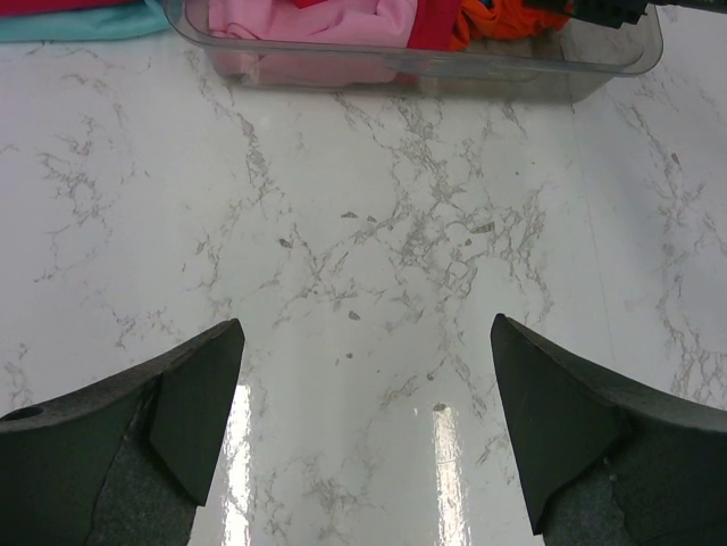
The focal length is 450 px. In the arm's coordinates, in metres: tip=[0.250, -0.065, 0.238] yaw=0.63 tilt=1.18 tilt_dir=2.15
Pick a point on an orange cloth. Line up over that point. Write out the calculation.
Orange cloth: at (508, 22)
Where the gripper would land: (331, 379)
Gap right in the picture ≈ 0.158 m
Gap up in the picture ≈ 0.333 m
Picture right, in the arm's axes = (cos(yaw), sin(yaw)) = (cos(0.63), sin(0.63)) = (0.808, 0.589)
Picture up, in the arm's axes = (-sin(yaw), cos(yaw)) = (-0.589, 0.808)
Move = gap right × picture right + gap up × picture up = 0.158 × (0.808, 0.589) + 0.333 × (-0.589, 0.808) = (-0.068, 0.362) m
Target = tip + move = (0.250, -0.065) + (-0.068, 0.362) = (0.182, 0.297) m
Length of the move = √((-0.068)² + 0.362²) = 0.368 m
Lined up already (within 0.02 m)? 0.368 ≥ 0.02, so no
